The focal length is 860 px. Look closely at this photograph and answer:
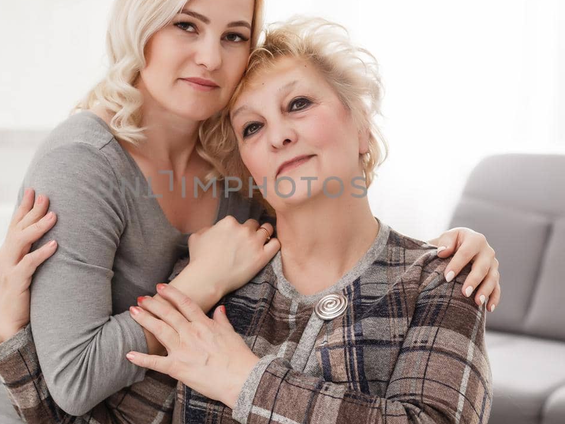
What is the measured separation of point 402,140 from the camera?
154 inches

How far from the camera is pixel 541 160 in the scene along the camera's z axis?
326cm

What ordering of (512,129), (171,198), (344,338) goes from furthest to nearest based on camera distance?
(512,129)
(171,198)
(344,338)

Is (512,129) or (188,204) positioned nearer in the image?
(188,204)

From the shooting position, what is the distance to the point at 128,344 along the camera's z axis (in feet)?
4.16

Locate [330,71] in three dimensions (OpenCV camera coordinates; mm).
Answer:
(77, -225, 1383)

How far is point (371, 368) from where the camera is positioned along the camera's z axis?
125 cm

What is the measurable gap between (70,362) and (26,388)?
115 millimetres

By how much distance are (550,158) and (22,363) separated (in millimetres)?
2430

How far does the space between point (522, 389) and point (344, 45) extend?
147cm

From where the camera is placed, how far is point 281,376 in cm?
120

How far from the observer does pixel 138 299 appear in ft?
4.38

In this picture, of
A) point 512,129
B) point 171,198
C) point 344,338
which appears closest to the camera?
point 344,338

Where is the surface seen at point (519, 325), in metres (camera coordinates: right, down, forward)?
(0.83, 0.40, 3.10)

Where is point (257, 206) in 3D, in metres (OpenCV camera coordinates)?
(-0.05, -0.01, 1.67)

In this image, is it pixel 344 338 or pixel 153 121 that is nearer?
pixel 344 338

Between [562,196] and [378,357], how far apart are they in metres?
2.09

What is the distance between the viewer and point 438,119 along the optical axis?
3.78 m

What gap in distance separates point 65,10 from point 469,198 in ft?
5.86

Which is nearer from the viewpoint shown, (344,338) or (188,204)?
(344,338)

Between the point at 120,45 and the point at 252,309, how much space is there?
51cm

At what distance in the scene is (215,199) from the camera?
1.62 meters

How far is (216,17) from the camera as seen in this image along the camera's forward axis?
4.64 feet
